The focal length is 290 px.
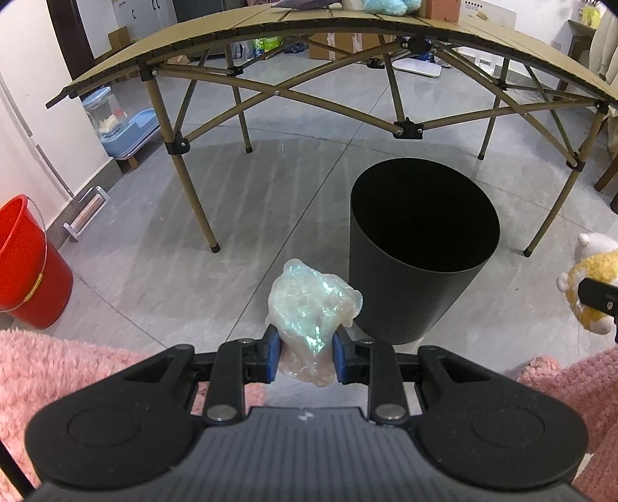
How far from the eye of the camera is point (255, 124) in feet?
3.49

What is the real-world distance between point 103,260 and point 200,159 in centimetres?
49.1

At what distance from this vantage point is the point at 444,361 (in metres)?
0.09

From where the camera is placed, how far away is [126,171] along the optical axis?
97.4cm

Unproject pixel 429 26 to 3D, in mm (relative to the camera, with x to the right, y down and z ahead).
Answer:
(138, -263, 227)

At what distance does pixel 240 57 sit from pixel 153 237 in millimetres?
1787

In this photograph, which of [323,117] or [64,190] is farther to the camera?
[323,117]

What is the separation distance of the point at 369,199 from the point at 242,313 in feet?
1.15

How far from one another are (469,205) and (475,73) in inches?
8.30

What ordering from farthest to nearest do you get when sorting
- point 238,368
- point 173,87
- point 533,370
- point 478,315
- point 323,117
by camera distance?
point 173,87
point 323,117
point 478,315
point 533,370
point 238,368

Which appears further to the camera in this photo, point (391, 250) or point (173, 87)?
point (173, 87)

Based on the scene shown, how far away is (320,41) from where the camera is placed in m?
1.47

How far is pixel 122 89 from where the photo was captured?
6.251ft

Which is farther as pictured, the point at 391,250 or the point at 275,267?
the point at 275,267

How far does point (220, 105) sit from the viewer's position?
1222 mm

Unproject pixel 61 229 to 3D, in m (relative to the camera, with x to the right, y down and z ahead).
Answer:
(-0.893, -0.102, 0.756)

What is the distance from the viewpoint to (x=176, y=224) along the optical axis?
2.510 ft

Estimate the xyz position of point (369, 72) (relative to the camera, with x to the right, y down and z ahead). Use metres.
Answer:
(0.352, -1.063, 1.384)

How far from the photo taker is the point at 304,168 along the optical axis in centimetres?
85.8

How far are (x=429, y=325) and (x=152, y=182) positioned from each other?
96.6cm

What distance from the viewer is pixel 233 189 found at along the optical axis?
0.83 metres

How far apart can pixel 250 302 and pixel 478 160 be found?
0.89 meters

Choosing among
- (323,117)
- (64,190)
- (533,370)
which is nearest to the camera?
(533,370)
